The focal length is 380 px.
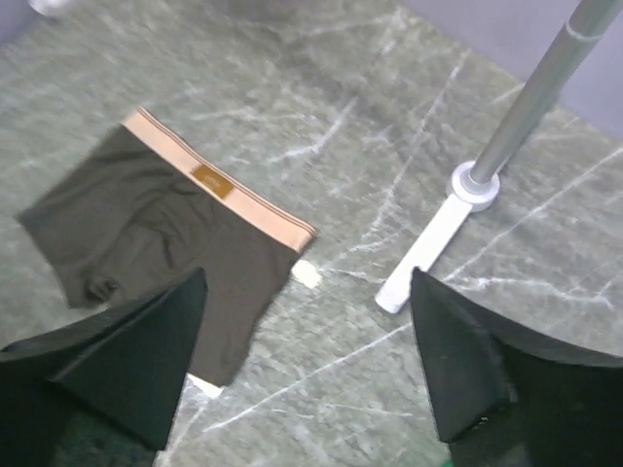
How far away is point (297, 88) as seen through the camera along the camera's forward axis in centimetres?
53.1

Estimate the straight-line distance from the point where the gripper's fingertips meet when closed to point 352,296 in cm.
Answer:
30.8

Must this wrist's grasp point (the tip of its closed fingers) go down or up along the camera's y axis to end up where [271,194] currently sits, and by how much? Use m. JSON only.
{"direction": "up", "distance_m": 0.066}

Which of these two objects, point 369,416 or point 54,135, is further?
point 54,135

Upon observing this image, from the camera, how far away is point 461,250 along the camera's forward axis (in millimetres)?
459

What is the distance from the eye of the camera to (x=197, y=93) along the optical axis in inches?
21.04

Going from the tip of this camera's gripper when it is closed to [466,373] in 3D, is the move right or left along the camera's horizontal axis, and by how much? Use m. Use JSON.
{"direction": "right", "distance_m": 0.041}

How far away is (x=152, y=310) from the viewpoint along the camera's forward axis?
0.10 meters

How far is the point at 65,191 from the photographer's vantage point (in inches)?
19.56

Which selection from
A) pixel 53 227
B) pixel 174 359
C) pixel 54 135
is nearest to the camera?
pixel 174 359

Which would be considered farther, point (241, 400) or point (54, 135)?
point (54, 135)

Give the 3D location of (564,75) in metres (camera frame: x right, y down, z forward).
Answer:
(0.176, -0.112, 0.272)

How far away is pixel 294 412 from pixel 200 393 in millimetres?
107

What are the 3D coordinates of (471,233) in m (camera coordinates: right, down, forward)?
(0.186, 0.003, 0.465)

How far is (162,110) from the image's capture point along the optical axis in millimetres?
528

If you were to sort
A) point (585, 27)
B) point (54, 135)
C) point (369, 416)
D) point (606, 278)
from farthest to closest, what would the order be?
point (54, 135) > point (606, 278) > point (369, 416) > point (585, 27)

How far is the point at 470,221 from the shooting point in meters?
0.47

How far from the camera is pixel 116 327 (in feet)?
0.29

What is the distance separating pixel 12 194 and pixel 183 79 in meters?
0.27

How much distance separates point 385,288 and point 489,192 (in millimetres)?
167

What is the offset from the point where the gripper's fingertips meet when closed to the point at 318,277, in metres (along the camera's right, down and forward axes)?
(0.005, 0.036, 0.306)

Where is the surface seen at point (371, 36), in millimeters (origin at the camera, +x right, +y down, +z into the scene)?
(76, -284, 553)

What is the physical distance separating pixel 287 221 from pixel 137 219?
19.1 centimetres

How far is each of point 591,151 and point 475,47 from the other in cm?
21.1

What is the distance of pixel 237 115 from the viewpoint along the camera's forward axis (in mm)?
522

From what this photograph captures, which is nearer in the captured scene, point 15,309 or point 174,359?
point 174,359

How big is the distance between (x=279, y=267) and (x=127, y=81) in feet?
1.17
